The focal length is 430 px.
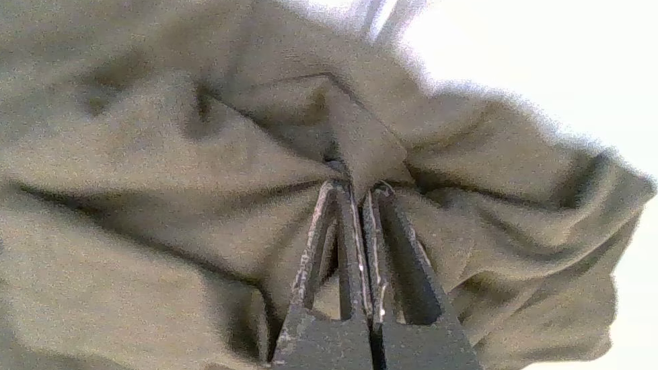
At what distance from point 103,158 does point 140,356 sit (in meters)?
0.09

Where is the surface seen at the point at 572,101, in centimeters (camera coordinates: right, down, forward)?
(9.6, -3.3, 17.4)

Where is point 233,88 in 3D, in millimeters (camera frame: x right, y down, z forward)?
(-36, -36, 163)

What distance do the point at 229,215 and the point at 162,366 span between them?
0.07 metres

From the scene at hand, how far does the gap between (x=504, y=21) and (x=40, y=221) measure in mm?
194

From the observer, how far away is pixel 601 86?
0.17 m

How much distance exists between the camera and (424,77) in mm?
170

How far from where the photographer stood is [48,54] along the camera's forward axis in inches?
6.25

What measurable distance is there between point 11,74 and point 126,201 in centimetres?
6.2

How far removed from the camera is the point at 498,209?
163mm

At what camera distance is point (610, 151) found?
174 mm

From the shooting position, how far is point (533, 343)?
0.597ft

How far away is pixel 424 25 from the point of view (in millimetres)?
171

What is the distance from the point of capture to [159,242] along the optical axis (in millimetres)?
167

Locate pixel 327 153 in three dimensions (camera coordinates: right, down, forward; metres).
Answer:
(-0.001, -0.012, 0.160)

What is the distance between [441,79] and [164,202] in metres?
0.12

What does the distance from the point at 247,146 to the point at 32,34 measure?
0.296 feet

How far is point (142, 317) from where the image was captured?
170mm
